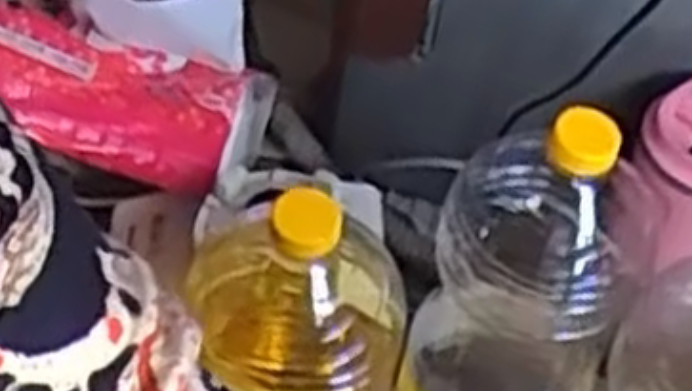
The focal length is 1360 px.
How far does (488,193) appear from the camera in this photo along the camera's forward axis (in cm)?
73.3

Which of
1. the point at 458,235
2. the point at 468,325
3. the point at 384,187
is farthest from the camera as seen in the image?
the point at 384,187

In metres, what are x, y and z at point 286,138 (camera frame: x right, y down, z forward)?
(-0.041, -0.039, 0.937)

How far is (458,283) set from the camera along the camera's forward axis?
71.2 cm

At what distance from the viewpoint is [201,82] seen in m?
0.84

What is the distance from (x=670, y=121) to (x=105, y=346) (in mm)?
631

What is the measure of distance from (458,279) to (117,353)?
480 mm

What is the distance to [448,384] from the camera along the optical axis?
818mm

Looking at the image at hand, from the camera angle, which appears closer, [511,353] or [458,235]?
[458,235]

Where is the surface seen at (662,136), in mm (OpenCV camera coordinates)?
(185, -35, 815)

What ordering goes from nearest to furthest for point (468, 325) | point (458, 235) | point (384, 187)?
point (458, 235)
point (468, 325)
point (384, 187)

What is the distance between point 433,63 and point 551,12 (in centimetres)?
10.7

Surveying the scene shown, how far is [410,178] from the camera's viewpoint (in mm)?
913

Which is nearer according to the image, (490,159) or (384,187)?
(490,159)

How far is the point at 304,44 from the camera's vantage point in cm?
99.0

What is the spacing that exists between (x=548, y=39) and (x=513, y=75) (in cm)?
3.9

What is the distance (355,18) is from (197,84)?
0.11 metres

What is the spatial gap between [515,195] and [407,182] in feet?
0.64

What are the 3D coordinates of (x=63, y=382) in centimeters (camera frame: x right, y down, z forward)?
(-4.7, 3.1, 22.8)

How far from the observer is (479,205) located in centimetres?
74.3

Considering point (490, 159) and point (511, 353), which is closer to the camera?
point (490, 159)

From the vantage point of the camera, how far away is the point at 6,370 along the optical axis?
21.7cm

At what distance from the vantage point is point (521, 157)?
2.363 ft
